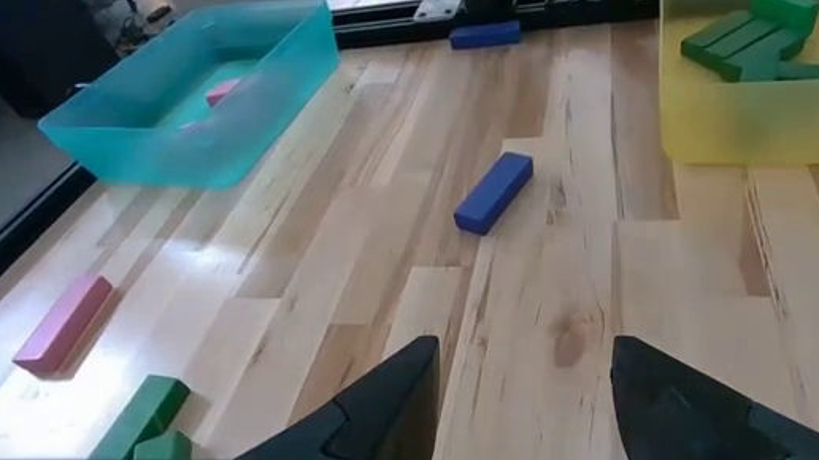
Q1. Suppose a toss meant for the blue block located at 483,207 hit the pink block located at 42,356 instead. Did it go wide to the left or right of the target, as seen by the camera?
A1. left

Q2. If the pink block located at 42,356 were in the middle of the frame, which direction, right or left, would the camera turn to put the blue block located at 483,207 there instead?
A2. right

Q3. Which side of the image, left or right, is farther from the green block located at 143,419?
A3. right

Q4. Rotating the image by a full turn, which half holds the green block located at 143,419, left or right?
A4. left

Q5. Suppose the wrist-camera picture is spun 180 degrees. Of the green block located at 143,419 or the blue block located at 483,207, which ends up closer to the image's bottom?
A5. the blue block

